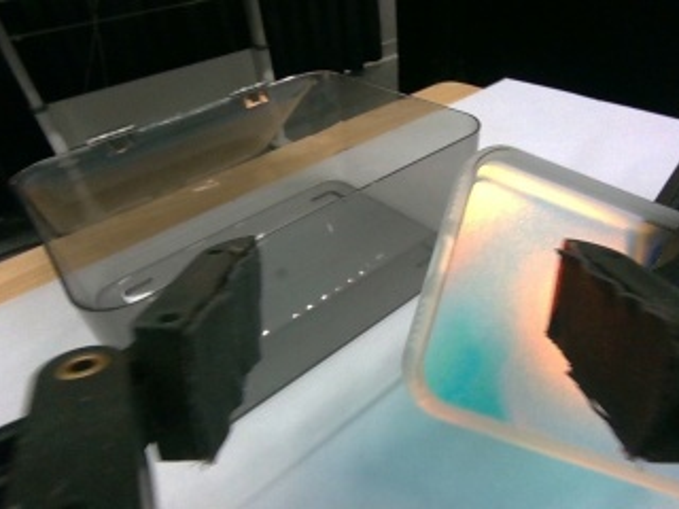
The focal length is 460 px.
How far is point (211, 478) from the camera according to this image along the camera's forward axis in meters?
0.216

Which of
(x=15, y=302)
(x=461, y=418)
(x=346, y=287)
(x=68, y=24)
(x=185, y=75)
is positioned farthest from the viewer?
(x=185, y=75)

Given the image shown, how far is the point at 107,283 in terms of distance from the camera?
339mm

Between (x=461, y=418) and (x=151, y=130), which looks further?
(x=151, y=130)

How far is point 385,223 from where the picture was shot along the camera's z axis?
0.791ft

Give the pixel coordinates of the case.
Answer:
[542, 319]

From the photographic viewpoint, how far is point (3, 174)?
1.386 meters

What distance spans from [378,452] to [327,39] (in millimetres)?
2100

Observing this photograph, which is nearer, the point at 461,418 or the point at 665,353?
the point at 665,353

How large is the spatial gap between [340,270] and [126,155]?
0.170 metres

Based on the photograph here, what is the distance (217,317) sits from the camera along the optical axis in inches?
3.11

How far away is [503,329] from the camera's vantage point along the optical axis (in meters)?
0.129

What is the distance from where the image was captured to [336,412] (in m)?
0.236

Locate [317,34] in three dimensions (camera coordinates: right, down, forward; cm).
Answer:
(-9.4, -95.3, 199.2)

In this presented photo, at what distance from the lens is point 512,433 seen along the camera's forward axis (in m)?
0.131

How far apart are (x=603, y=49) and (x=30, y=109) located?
5.005 ft

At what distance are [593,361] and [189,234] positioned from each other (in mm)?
337

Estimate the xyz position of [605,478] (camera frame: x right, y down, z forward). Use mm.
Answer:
(117, 98, 194)
